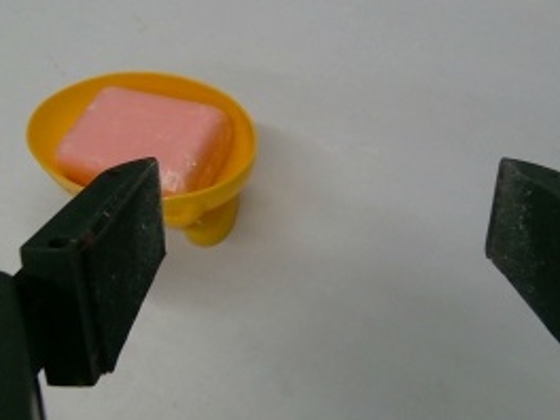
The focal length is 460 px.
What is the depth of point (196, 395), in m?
0.20
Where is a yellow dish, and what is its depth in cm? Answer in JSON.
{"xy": [200, 211], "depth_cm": 20.7}
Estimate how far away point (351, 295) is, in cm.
21.7
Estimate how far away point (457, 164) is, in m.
0.25
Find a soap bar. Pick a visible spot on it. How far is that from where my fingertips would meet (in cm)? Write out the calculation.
Where the fingertips would meet: pixel (324, 196), depth ≈ 11.2 cm
Soap bar: pixel (136, 124), depth ≈ 22.8 cm
Forward = object depth - fingertip depth = 22.8 - 11.2 = 11.6 cm
Right of the fingertips ≈ -8.3 cm
Down from the fingertips ≈ -2.9 cm
Total distance = √(forward² + right² + down²) = √(11.6² + (-8.3)² + (-2.9)²) = 14.6 cm
